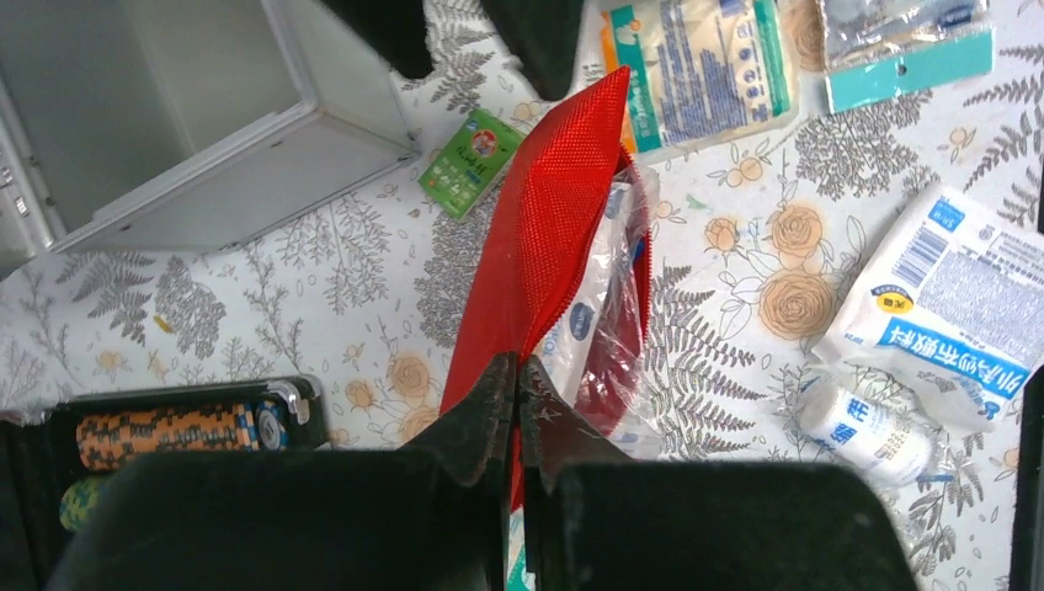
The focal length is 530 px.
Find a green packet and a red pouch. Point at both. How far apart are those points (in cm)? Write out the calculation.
Green packet: at (458, 179), depth ≈ 30.9 cm
Red pouch: at (570, 156), depth ≈ 16.7 cm
Gap in the image plane ≈ 5.9 cm
Depth gap = 30.9 - 16.7 = 14.2 cm
Straight-line distance = √(gap in the image plane² + depth gap²) = √(5.9² + 14.2²) = 15.4 cm
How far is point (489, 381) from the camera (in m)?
0.119
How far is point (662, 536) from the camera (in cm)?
3.1
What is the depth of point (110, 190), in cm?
29.1
